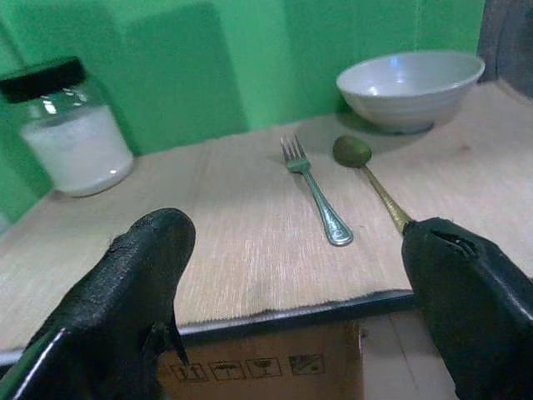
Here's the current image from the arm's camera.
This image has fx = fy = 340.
The bowl near 413,81 is roughly 13 centimetres across.
The bowl near 413,81 has a depth from the camera of 43 centimetres.
The distance from the camera to the fork near 339,235 is 27 centimetres.
